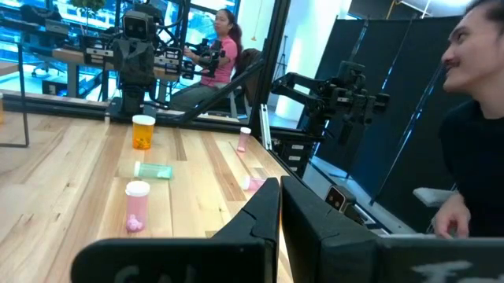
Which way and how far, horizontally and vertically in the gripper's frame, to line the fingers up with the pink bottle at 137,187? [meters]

Left: 0.157 m and down: 0.103 m

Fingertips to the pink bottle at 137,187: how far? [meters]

Approx. 0.261 m

